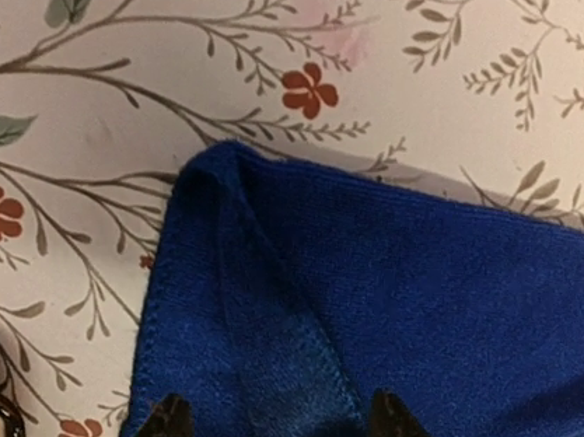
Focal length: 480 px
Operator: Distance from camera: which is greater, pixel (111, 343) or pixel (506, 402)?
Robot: pixel (506, 402)
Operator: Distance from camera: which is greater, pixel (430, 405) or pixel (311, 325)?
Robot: pixel (430, 405)
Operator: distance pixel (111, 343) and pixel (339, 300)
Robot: 6.6cm
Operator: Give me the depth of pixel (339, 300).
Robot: 13.1cm
